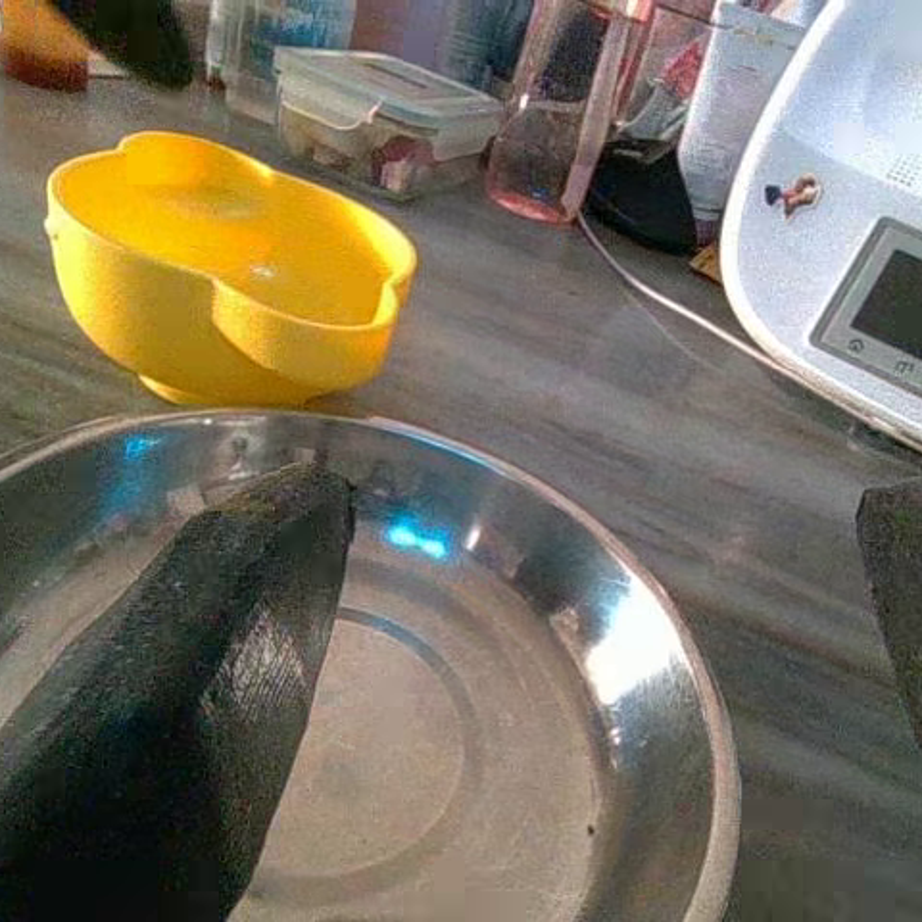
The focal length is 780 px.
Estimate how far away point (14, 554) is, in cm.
15.4
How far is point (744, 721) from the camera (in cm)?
20.8
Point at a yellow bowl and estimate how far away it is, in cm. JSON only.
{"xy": [271, 283], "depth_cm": 28.6}
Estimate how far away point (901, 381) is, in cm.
39.1
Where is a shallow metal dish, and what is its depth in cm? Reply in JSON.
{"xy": [519, 757], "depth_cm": 16.9}
